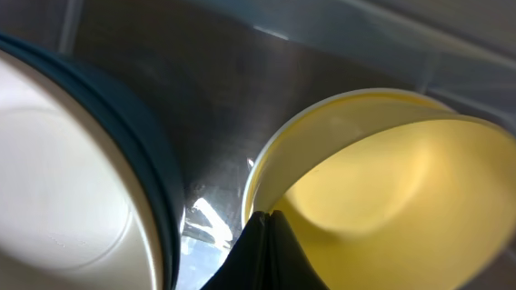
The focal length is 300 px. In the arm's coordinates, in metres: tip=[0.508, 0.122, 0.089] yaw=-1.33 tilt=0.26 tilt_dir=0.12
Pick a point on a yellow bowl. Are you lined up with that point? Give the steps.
Yellow bowl: at (393, 176)
Going straight down, the gripper lands at: (261, 156)
Offset right in the picture ~ 0.075 m
Offset up in the picture ~ -0.005 m
Picture right, in the arm's axes = (cos(yaw), sin(yaw)) = (cos(-1.33), sin(-1.33)) = (0.238, -0.971)
Picture up, in the arm's axes = (-sin(yaw), cos(yaw)) = (0.971, 0.238)
Move = offset right * picture right + offset up * picture up = 0.075 * (0.238, -0.971) + (-0.005) * (0.971, 0.238) = (0.013, -0.074) m
Goal = tip + move = (0.508, 0.122) + (0.013, -0.074) = (0.521, 0.048) m
Distance to move = sqrt(0.013**2 + (-0.074)**2) = 0.075 m
Lined up (within 0.02 m)? 0.075 >= 0.02, so no
